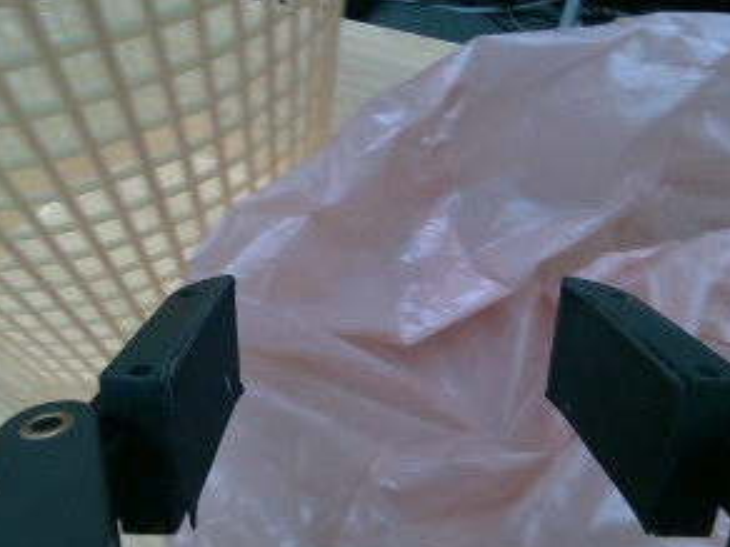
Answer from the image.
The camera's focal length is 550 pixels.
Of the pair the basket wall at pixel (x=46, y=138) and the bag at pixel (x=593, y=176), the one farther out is the bag.
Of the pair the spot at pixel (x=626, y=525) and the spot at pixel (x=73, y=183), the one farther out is the spot at pixel (x=73, y=183).
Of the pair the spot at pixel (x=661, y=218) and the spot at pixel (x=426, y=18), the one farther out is the spot at pixel (x=426, y=18).
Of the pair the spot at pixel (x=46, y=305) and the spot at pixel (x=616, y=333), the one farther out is the spot at pixel (x=46, y=305).
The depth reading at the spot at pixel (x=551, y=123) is 22 centimetres.
